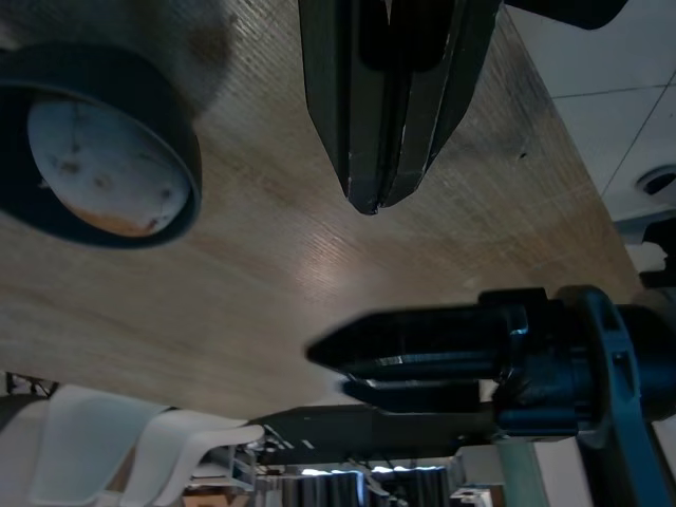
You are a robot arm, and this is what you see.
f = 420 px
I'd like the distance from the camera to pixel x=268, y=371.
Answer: Estimated at 58.5 cm.
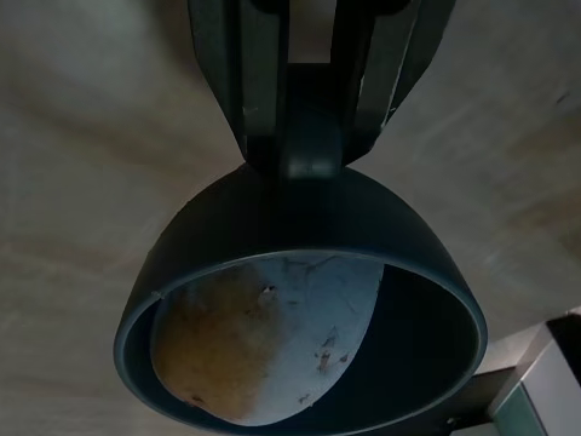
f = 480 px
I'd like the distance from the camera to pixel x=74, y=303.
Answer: Estimated at 27.7 cm.
